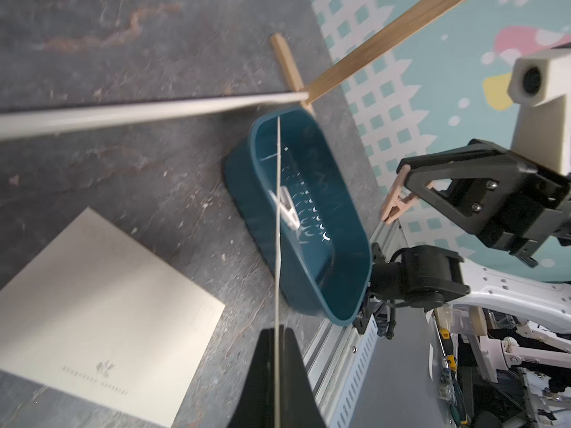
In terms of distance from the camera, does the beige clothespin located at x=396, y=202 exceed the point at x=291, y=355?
Yes

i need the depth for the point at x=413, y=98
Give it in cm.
Estimated at 60.7 centimetres.

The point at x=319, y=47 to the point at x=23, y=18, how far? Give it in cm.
55.9 centimetres

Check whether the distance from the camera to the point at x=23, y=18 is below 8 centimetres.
No

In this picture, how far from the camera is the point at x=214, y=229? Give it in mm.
I'd say 247 millimetres.

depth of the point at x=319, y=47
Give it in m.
0.581 metres, roughly.

